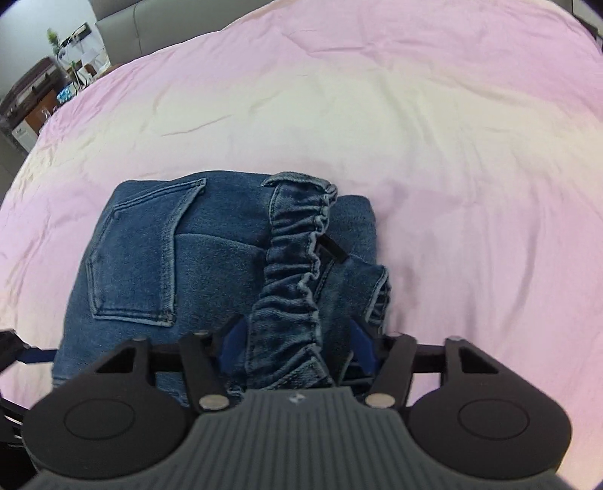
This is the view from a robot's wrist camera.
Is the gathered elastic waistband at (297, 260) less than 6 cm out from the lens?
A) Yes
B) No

B

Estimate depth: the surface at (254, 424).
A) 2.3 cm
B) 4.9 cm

B

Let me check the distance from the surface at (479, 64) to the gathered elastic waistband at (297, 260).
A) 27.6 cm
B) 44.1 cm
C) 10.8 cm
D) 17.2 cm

B

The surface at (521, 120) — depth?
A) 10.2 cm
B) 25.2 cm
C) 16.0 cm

B

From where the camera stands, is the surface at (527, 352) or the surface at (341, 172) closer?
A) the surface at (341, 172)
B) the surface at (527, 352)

B

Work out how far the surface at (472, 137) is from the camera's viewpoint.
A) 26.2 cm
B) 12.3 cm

A

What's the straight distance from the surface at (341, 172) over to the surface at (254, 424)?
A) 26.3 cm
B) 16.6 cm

A

